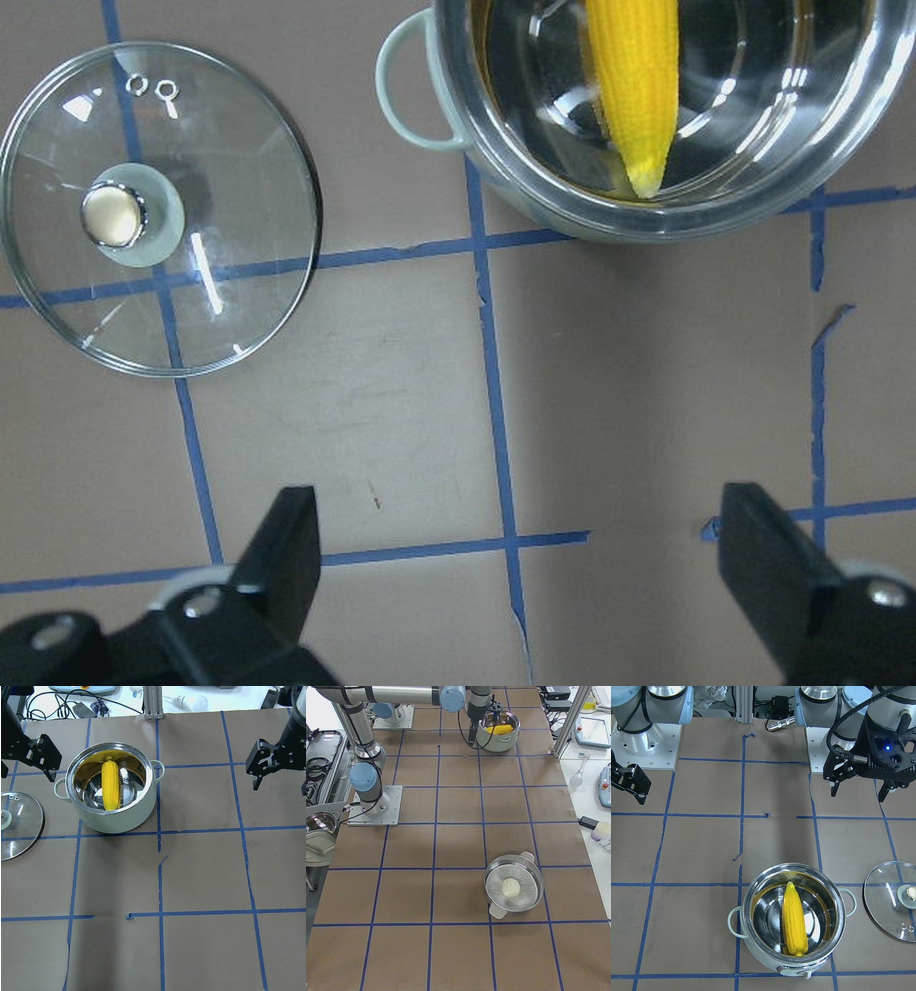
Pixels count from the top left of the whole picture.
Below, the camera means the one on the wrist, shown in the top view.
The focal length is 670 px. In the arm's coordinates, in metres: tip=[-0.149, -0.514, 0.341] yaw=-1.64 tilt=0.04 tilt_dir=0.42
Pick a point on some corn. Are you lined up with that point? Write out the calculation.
Corn: pixel (636, 85)
Spot straight below the gripper: (505, 315)
Gap right in the picture ≈ 0.074 m
Gap up in the picture ≈ 0.141 m
Picture right, in the arm's axes = (cos(yaw), sin(yaw)) = (cos(-1.64), sin(-1.64)) = (-0.069, -0.998)
Picture up, in the arm's axes = (-sin(yaw), cos(yaw)) = (0.998, -0.069)
Move = gap right * picture right + gap up * picture up = 0.074 * (-0.069, -0.998) + 0.141 * (0.998, -0.069) = (0.136, -0.084) m
Goal = tip + move = (-0.149, -0.514) + (0.136, -0.084) = (-0.013, -0.598) m
Length of the move = sqrt(0.136^2 + (-0.084)^2) = 0.160 m
Lined up (within 0.02 m)? 0.160 >= 0.02, so no
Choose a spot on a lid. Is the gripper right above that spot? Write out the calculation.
Lid: pixel (216, 287)
Spot straight below the gripper: (505, 315)
Gap right in the picture ≈ -0.210 m
Gap up in the picture ≈ 0.026 m
Picture right, in the arm's axes = (cos(yaw), sin(yaw)) = (cos(-1.64), sin(-1.64)) = (-0.069, -0.998)
Picture up, in the arm's axes = (-sin(yaw), cos(yaw)) = (0.998, -0.069)
Move = gap right * picture right + gap up * picture up = -0.210 * (-0.069, -0.998) + 0.026 * (0.998, -0.069) = (0.040, 0.208) m
Goal = tip + move = (-0.149, -0.514) + (0.040, 0.208) = (-0.109, -0.306) m
Length of the move = sqrt(0.040^2 + 0.208^2) = 0.212 m
Lined up (within 0.02 m)? 0.212 >= 0.02, so no
